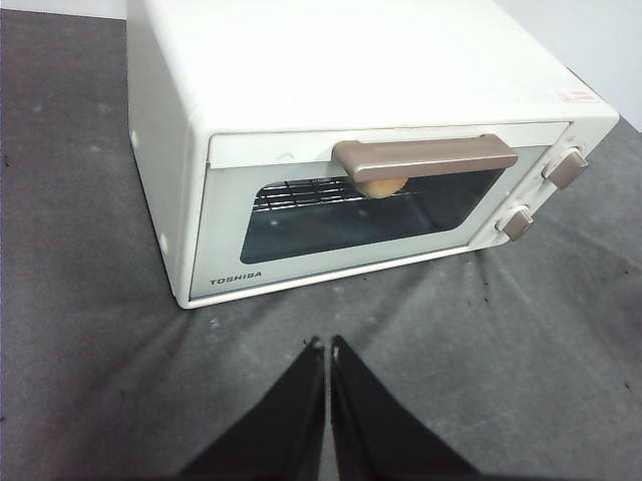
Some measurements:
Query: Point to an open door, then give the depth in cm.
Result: I can't find the open door in this picture.
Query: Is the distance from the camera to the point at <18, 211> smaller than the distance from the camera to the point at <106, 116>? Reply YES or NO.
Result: YES
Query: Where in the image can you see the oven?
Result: <370, 151>
